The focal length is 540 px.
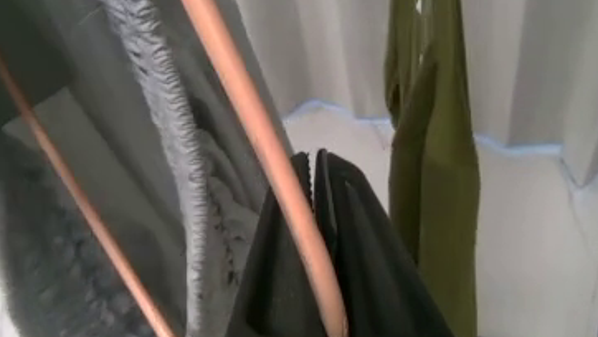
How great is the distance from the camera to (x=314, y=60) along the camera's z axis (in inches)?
60.48

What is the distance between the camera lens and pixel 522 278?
3.893ft

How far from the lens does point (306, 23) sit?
1.448m

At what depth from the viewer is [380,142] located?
1.496 m

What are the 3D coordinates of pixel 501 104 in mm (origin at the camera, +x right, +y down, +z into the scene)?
(493, -154, 1339)

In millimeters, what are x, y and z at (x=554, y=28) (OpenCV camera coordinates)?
(523, -286, 1130)

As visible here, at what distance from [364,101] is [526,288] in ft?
2.155

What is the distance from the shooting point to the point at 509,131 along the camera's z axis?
1.388 meters

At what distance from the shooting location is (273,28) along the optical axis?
56.67 inches

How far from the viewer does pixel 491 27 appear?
118.7 centimetres

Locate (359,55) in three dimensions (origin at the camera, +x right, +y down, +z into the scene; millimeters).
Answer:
(155, -293, 1415)

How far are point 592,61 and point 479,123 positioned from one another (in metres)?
0.314

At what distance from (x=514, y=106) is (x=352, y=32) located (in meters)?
0.434

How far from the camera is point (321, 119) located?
1.613m

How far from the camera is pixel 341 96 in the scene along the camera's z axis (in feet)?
5.201
